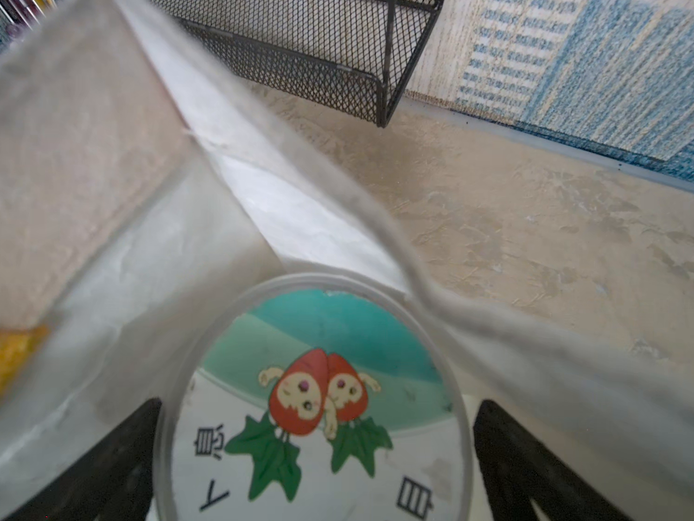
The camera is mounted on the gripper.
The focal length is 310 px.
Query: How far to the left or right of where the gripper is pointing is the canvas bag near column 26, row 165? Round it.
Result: 2 inches left.
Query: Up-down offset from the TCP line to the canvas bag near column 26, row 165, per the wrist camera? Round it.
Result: About 3 inches up.
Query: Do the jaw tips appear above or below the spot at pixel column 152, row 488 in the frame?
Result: The jaw tips appear above the spot at pixel column 152, row 488 in the frame.
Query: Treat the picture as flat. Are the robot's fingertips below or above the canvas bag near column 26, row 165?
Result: The robot's fingertips appear below the canvas bag near column 26, row 165 in the picture.
